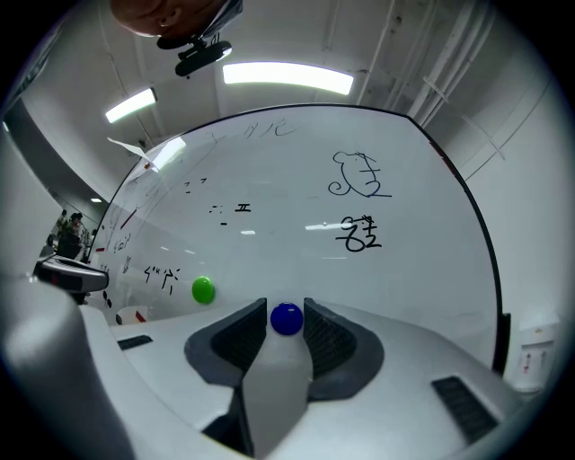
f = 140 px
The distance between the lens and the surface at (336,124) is 253 millimetres.
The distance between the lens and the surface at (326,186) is 176 millimetres.
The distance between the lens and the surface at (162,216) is 201 millimetres.
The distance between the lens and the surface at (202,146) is 292 millimetres.
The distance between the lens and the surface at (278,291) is 127 millimetres.
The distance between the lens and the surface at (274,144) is 238 millimetres.
